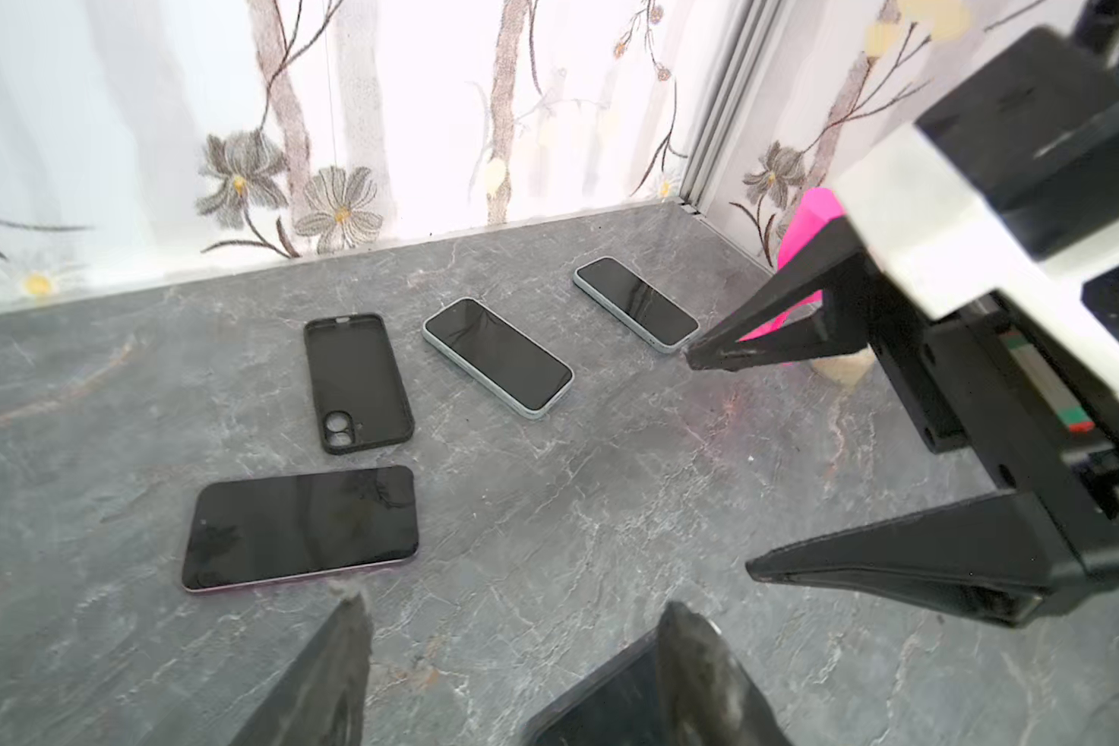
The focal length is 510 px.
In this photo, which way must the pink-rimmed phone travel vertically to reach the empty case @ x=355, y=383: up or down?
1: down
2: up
2: up
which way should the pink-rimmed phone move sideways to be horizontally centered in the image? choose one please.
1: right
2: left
1: right
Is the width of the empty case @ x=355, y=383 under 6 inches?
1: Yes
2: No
1: Yes
